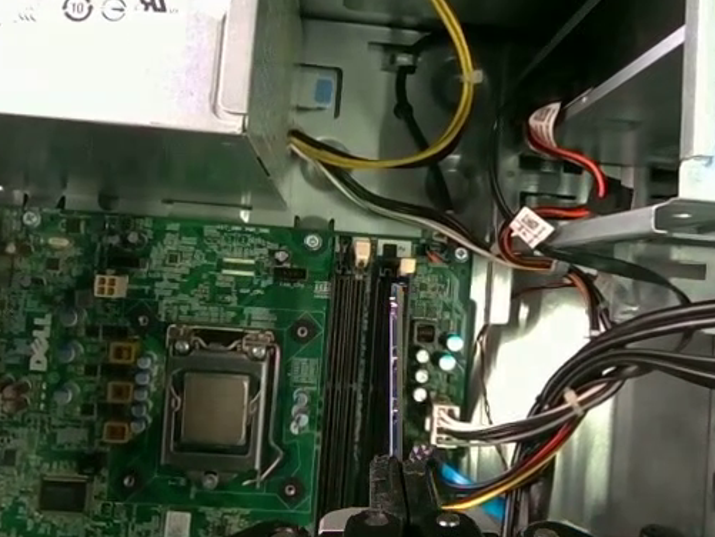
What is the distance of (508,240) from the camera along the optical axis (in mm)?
255

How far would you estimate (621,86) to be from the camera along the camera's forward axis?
0.18m

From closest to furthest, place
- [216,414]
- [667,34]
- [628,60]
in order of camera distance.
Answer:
1. [667,34]
2. [628,60]
3. [216,414]

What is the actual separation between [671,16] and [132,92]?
0.14m

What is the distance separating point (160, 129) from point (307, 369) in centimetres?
16.3

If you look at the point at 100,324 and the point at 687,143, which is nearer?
the point at 687,143

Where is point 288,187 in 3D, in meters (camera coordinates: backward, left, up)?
(-0.272, 0.033, 0.039)

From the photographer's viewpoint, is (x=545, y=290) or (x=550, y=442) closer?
(x=550, y=442)

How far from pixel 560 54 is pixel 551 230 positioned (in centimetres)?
8.4

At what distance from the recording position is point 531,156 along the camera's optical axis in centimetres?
28.6

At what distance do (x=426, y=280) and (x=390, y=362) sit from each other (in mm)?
44

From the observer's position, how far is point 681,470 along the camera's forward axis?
0.992ft

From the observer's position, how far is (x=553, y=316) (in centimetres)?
29.6

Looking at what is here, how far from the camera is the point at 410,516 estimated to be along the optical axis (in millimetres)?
113

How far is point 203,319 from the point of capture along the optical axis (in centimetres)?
27.1

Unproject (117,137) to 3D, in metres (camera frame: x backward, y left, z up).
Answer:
(-0.146, 0.062, 0.034)

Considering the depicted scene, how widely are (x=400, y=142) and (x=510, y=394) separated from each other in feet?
0.47

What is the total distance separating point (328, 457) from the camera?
10.67 inches

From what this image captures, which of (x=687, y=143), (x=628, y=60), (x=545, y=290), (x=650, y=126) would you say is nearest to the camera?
(x=687, y=143)

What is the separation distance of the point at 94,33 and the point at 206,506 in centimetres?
21.7

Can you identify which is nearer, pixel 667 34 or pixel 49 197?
pixel 667 34

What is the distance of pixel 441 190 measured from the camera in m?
0.29

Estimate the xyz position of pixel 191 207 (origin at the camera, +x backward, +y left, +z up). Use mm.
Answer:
(-274, 80, 29)
